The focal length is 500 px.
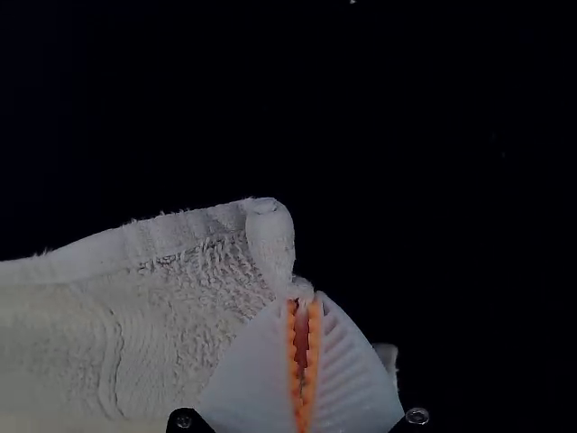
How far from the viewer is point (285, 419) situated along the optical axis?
0.284 ft

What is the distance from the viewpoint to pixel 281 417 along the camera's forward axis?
87mm

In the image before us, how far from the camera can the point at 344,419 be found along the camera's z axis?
0.279 feet

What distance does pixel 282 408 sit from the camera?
8.9 centimetres

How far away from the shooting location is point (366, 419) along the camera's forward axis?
85 millimetres

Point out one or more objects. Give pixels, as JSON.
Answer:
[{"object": "towel", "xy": [171, 308]}]
